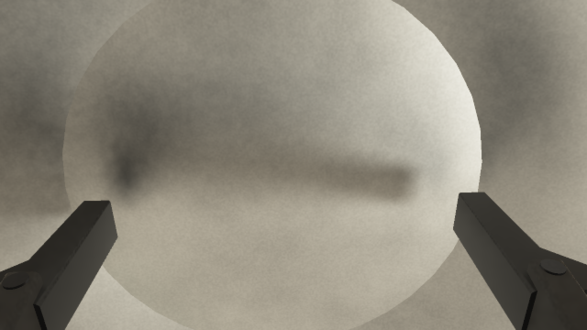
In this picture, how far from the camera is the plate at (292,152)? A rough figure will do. Somewhere near 13 cm.
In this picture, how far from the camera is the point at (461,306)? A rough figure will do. Somewhere near 15 cm.
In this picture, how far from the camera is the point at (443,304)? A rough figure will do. Somewhere near 15 cm.
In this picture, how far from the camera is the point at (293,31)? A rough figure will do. Somewhere near 11 cm.
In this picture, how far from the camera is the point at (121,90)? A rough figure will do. Somewhere near 12 cm.
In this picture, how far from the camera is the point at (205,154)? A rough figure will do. Somewhere near 13 cm.
